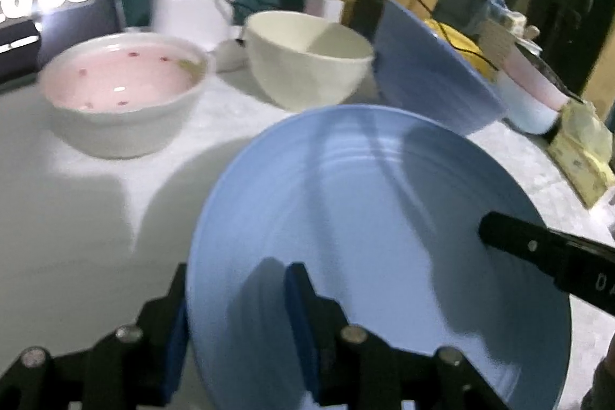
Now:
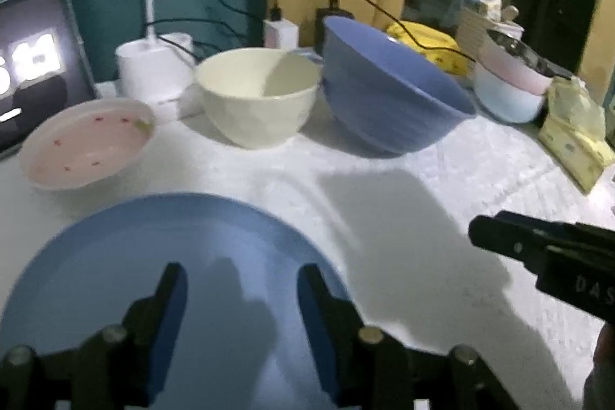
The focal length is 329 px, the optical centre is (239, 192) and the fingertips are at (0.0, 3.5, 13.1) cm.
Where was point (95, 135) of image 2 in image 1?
[127, 71]
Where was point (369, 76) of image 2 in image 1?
[428, 53]
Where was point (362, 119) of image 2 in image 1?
[409, 98]
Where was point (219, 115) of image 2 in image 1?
[270, 69]
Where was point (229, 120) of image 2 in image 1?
[280, 75]
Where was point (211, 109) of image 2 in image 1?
[259, 63]
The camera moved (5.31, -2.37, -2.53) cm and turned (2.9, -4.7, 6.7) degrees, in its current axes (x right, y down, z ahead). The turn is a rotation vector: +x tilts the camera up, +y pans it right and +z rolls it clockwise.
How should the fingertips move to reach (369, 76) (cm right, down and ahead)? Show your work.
In image 1: (428, 53)
Lens distortion: too large to triangulate
Depth ≈ 22.0 cm
Right of the camera ≈ 9.7 cm
Down from the camera ≈ -8.6 cm
Offset = (right, down, depth) - fingertips = (9.7, -8.6, 22.0) - (0.0, 3.5, 13.1) = (9.7, -12.1, 8.9) cm
If I closed now, would that point be between the fingertips? no
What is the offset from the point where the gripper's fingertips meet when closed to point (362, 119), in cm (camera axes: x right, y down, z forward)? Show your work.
In image 1: (409, 98)
Lens distortion: too large to triangulate
Depth ≈ 25.4 cm
Right of the camera ≈ 10.2 cm
Down from the camera ≈ -6.0 cm
Offset = (right, down, depth) - fingertips = (10.2, -6.0, 25.4) - (0.0, 3.5, 13.1) = (10.2, -9.5, 12.3) cm
If I closed now, would that point be between the fingertips? no
